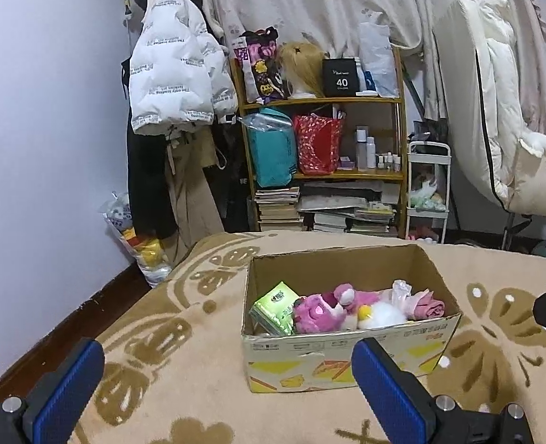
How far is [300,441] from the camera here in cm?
25.0

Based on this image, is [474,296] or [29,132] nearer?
[474,296]

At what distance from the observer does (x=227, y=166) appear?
1389mm

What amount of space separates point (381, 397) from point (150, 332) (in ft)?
1.422

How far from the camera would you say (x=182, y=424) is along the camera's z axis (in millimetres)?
268

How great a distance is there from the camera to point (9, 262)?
0.737m

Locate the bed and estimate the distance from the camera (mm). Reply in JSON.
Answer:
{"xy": [185, 396], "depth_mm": 307}

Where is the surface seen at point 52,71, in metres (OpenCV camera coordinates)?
(-0.873, -0.673, 0.855)

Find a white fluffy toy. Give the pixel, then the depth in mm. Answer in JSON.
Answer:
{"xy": [382, 313], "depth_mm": 296}

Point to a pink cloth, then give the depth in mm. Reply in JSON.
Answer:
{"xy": [427, 309], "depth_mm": 289}

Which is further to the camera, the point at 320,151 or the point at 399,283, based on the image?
the point at 320,151

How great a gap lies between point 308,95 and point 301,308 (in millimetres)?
1103

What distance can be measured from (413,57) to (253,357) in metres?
1.474

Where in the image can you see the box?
(347, 355)

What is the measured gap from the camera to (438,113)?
1136 millimetres

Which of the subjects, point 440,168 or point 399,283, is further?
point 440,168

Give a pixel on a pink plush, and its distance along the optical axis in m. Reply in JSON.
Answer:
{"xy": [320, 309], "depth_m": 0.276}

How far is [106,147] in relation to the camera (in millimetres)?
1171

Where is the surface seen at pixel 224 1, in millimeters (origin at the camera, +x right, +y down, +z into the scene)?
(-187, -1114, 1154)

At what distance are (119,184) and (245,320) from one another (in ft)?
4.000

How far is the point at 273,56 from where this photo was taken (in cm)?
112.1

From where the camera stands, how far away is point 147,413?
0.279 meters

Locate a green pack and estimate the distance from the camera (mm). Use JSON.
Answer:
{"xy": [275, 307], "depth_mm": 316}
